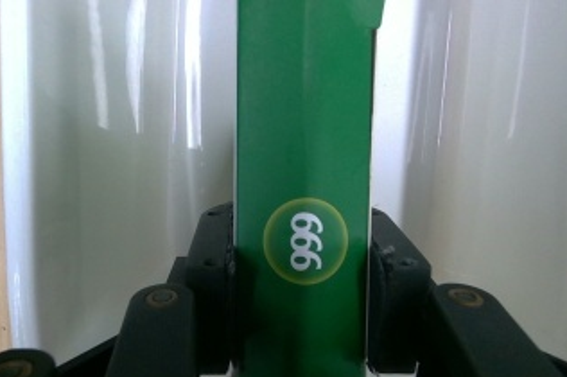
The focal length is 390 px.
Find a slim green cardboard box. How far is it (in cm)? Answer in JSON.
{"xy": [305, 38], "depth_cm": 7.9}
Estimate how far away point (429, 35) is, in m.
0.212
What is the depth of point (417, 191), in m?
0.223
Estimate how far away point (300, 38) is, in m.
0.079
